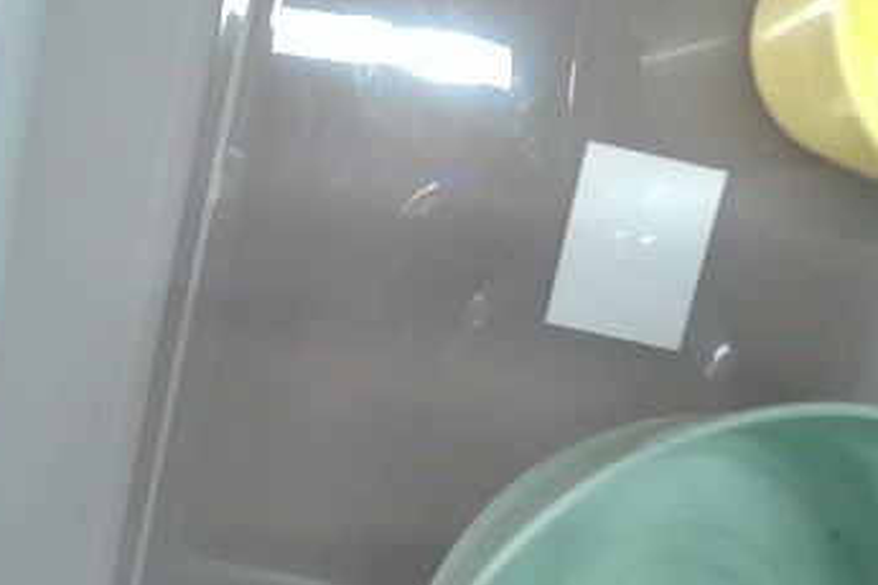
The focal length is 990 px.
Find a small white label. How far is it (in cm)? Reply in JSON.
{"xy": [642, 209], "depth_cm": 24.6}
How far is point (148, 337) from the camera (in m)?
0.252
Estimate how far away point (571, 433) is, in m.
0.260
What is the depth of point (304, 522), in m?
0.266
